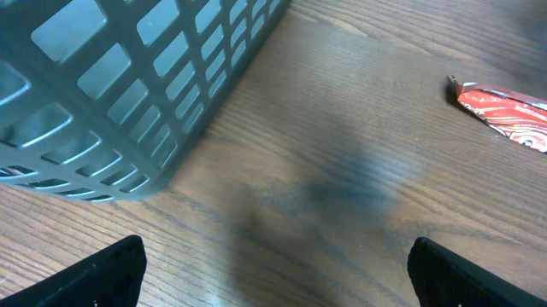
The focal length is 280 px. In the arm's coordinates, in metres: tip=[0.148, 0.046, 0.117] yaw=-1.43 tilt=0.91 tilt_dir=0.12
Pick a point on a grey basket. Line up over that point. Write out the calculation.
Grey basket: pixel (99, 49)
Going straight down, the gripper lands at: (270, 272)
Error right in the picture ≈ -0.065 m
Error up in the picture ≈ 0.069 m
Picture right, in the arm's axes = (cos(yaw), sin(yaw)) = (cos(-1.43), sin(-1.43)) = (0.140, -0.990)
Picture up, in the arm's axes = (-sin(yaw), cos(yaw)) = (0.990, 0.140)
Move = error right × picture right + error up × picture up = -0.065 × (0.140, -0.990) + 0.069 × (0.990, 0.140) = (0.059, 0.074) m
Target = tip + move = (0.148, 0.046) + (0.059, 0.074) = (0.207, 0.120) m
Distance to move = √(0.059² + 0.074²) = 0.095 m
Lined up already (within 0.02 m)? 0.095 ≥ 0.02, so no
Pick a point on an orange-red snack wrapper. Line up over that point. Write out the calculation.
Orange-red snack wrapper: pixel (511, 111)
Going straight down, the gripper lands at: (270, 272)
Error right in the picture ≈ 0.215 m
Error up in the picture ≈ 0.132 m
Picture right, in the arm's axes = (cos(yaw), sin(yaw)) = (cos(-1.43), sin(-1.43)) = (0.140, -0.990)
Picture up, in the arm's axes = (-sin(yaw), cos(yaw)) = (0.990, 0.140)
Move = error right × picture right + error up × picture up = 0.215 × (0.140, -0.990) + 0.132 × (0.990, 0.140) = (0.161, -0.194) m
Target = tip + move = (0.148, 0.046) + (0.161, -0.194) = (0.309, -0.148) m
Distance to move = √(0.161² + (-0.194)²) = 0.252 m
Lined up already (within 0.02 m)? 0.252 ≥ 0.02, so no
